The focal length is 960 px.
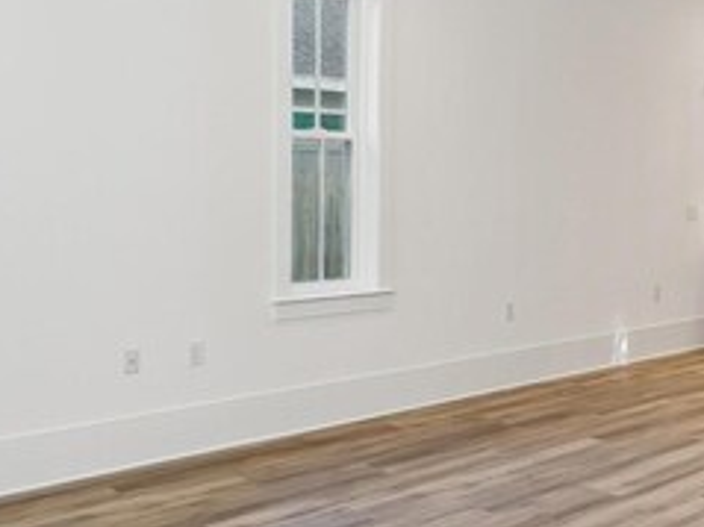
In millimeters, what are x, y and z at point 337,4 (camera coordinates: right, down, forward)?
(-72, -1460, 5355)

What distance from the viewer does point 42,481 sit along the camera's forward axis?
445 centimetres

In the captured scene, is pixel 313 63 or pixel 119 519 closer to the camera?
pixel 119 519

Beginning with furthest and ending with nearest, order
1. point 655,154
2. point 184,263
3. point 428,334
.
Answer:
point 655,154 → point 428,334 → point 184,263

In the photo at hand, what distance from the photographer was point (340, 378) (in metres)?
5.32

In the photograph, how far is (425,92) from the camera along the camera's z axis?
18.3 ft

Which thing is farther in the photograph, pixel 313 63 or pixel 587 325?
pixel 587 325

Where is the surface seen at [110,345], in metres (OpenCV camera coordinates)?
(-1.05, 0.35, 4.59)

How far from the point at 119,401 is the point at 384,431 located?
1339 millimetres

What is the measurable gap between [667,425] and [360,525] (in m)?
2.04

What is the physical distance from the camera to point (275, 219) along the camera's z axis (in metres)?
5.01

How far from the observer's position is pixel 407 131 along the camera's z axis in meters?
5.50

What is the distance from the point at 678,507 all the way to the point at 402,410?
199 centimetres

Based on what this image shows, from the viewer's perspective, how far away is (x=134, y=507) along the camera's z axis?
415 cm

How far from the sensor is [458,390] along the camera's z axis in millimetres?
5831

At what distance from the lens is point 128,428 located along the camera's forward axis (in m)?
4.66

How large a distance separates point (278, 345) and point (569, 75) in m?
2.75

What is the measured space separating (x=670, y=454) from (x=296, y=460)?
177 centimetres

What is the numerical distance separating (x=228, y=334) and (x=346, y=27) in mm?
1819

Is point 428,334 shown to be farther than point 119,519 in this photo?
Yes

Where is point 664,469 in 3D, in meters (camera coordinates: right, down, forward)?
(1.43, 0.93, 4.33)

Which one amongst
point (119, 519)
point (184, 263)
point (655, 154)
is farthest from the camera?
point (655, 154)

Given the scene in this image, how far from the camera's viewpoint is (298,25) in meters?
5.20
